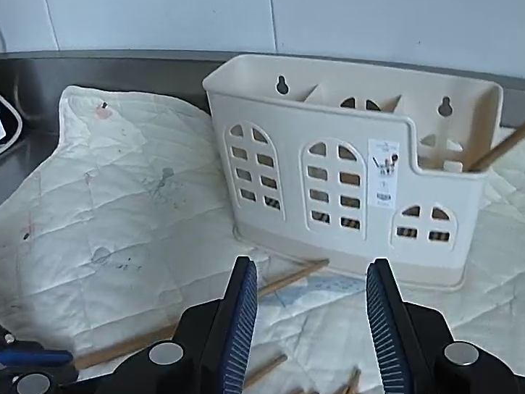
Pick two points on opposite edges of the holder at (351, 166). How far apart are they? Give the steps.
Actual size ≈ 15.0 cm
Edges: (330, 265), (362, 64)
Size in pixels = √((362 − 330)² + (265 − 64)²) = 204 px
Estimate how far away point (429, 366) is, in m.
0.078
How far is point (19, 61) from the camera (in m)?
0.554
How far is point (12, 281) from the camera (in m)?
0.333
